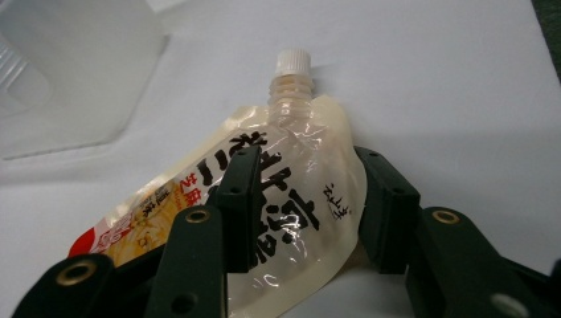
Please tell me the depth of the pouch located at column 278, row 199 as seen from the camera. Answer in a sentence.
It's 0.098m away.
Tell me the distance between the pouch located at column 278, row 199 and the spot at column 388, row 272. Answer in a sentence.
The distance is about 0.040m.
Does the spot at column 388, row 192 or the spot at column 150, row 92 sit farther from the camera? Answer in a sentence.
The spot at column 150, row 92 is the more distant one.
